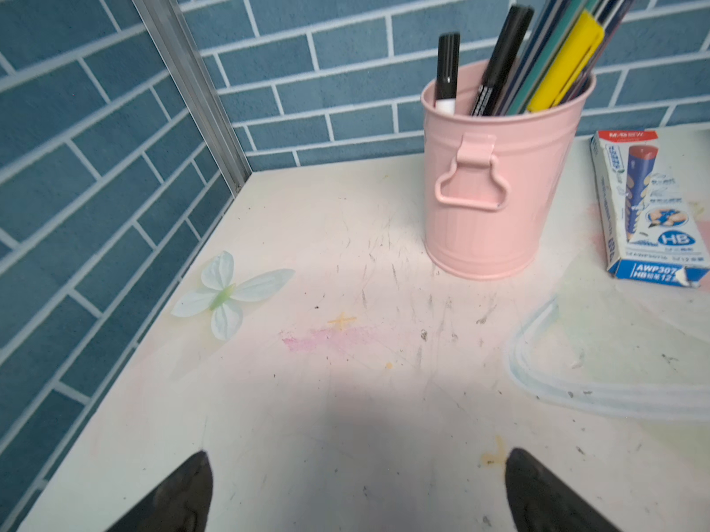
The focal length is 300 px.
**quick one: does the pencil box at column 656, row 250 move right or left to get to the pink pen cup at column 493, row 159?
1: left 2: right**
1

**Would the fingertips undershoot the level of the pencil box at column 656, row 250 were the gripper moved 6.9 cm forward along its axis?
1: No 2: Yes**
2

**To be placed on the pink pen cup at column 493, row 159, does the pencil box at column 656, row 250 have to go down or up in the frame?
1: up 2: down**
1

